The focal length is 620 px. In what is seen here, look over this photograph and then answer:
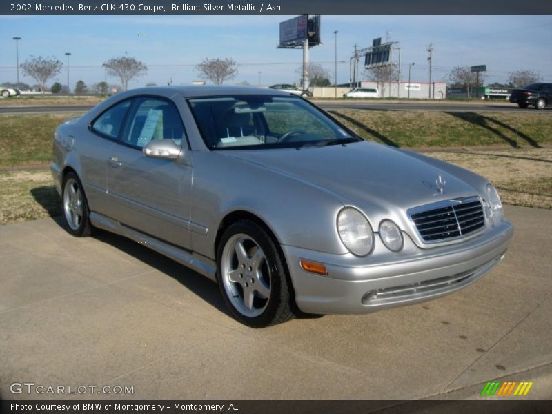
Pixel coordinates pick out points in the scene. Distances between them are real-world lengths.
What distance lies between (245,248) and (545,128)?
16735 millimetres

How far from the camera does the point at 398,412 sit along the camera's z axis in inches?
121

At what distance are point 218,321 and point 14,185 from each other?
629cm

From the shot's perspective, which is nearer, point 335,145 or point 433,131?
point 335,145

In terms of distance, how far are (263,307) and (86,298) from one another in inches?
58.7

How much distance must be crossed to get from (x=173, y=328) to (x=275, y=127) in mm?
1833

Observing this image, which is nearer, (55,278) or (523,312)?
(523,312)

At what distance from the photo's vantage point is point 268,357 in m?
3.63

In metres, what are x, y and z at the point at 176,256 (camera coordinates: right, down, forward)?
(-0.75, 0.37, 4.68)

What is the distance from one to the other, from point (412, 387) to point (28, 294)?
2.96 metres

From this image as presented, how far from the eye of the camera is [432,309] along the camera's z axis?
172 inches

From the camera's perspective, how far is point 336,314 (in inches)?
144

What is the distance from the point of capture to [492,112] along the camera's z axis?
21.2 metres

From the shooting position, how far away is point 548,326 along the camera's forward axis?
404cm

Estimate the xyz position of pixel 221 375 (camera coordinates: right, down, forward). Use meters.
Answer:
(-0.30, 0.93, 3.41)

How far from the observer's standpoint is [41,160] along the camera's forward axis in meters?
13.4

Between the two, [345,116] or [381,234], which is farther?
[345,116]

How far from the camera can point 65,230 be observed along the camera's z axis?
6.55 m

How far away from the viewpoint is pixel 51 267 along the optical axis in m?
5.34

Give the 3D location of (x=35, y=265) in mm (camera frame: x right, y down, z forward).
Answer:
(-2091, 507, 5398)

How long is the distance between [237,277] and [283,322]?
44 centimetres

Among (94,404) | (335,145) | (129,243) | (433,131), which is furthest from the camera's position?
(433,131)

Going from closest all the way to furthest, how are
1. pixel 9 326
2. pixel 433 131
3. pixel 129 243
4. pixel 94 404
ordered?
pixel 94 404 < pixel 9 326 < pixel 129 243 < pixel 433 131
